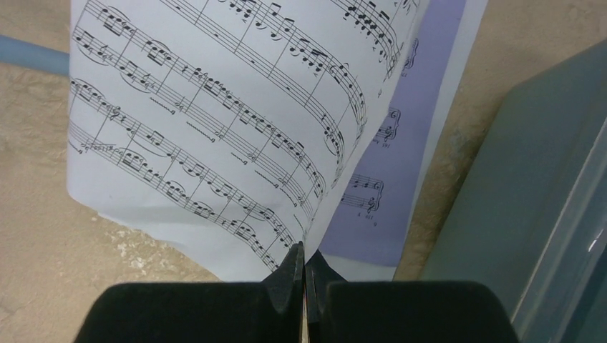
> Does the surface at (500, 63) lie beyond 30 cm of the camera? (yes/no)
No
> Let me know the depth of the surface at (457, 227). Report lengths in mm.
198 mm
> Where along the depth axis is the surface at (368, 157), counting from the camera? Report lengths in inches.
8.7 in
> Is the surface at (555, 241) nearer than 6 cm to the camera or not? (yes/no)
No
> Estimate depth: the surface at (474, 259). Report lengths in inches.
6.4 in
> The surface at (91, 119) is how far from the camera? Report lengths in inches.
6.8 in
